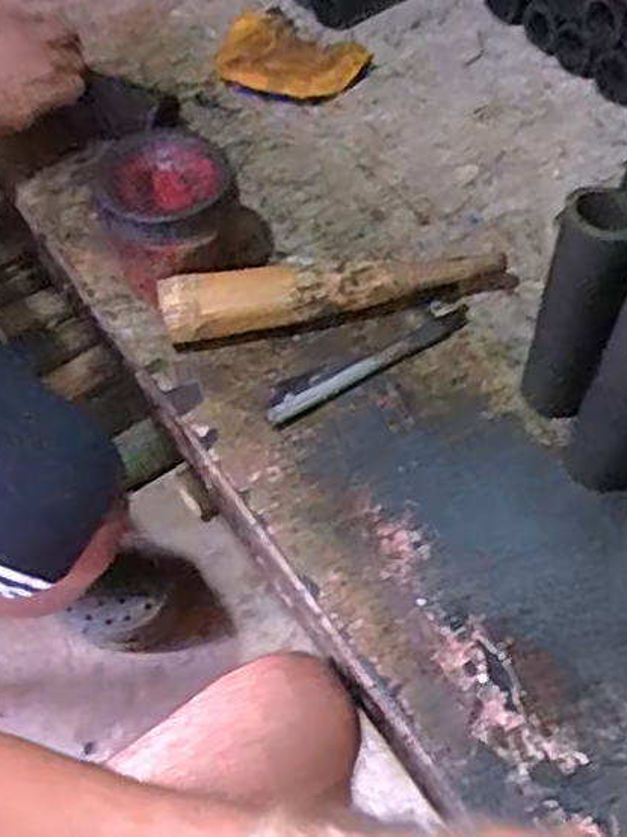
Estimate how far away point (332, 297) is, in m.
0.68
